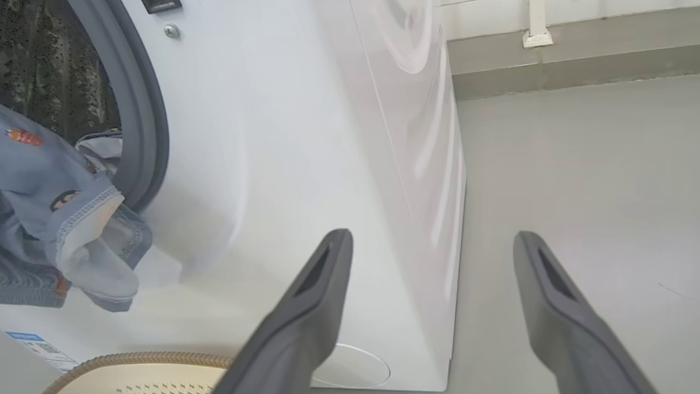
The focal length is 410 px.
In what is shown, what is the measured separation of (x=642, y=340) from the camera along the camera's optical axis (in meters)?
0.419

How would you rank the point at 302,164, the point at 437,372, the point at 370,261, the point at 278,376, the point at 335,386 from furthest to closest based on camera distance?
the point at 335,386 → the point at 437,372 → the point at 370,261 → the point at 302,164 → the point at 278,376

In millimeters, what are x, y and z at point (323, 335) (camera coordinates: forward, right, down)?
(86, -5, 28)

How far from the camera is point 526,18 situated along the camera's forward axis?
3.365 ft

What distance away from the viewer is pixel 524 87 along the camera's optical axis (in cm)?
94.6

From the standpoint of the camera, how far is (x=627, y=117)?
748 millimetres

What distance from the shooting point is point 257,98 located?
0.251 m

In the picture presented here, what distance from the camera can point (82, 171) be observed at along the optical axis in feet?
1.052

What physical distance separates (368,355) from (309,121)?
265 millimetres

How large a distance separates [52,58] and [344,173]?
0.570 metres

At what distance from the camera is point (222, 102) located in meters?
0.280

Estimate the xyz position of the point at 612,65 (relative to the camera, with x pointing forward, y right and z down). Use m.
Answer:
(0.853, 0.589, -0.300)

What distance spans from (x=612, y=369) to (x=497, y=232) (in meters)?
0.598

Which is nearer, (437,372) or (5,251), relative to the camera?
(5,251)

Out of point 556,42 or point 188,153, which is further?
point 556,42

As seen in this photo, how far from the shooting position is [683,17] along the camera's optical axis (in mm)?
895

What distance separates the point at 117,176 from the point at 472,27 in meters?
0.991

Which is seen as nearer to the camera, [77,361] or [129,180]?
[129,180]

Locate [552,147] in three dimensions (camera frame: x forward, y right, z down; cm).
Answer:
(75.2, 39.0, -9.8)

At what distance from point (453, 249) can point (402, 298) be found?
0.775 feet

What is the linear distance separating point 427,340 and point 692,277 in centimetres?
36.9

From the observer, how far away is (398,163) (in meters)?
0.322

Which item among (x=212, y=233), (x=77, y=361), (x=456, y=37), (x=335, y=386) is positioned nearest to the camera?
(x=212, y=233)
